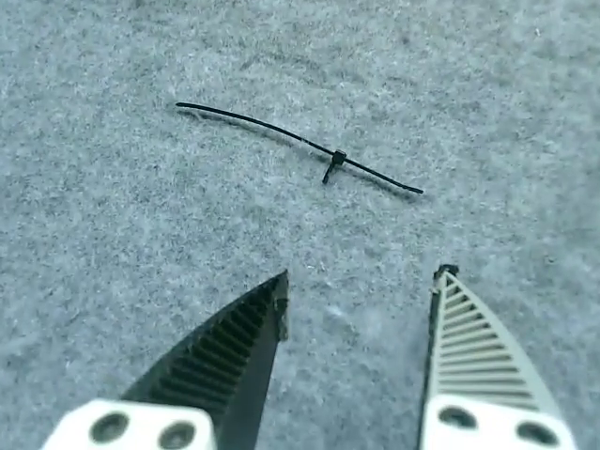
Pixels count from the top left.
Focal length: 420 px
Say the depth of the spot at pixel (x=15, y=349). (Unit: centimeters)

17.4 cm.

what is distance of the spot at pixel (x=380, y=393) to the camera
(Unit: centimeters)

14.7 cm.

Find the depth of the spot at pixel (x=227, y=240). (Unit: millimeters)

170 mm.

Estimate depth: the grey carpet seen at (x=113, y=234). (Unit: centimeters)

17.9 cm.

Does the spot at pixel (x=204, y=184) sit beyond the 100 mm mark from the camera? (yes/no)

Yes.

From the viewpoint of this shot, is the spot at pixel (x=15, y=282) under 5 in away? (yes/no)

No.

